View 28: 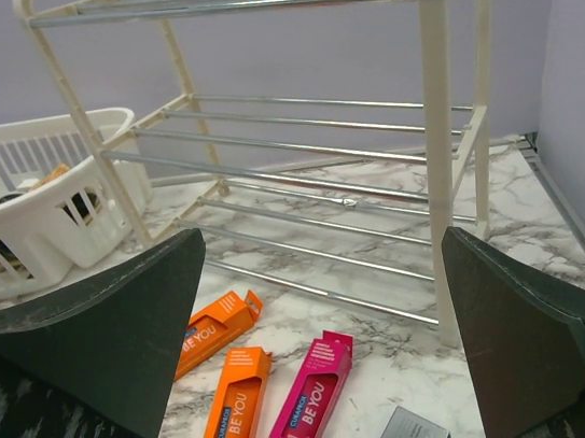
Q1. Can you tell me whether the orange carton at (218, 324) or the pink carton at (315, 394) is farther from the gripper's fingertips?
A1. orange carton

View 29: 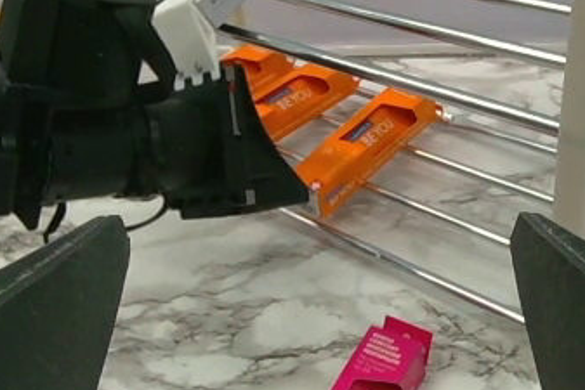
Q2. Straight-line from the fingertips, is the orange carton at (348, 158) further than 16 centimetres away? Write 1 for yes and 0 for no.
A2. 1

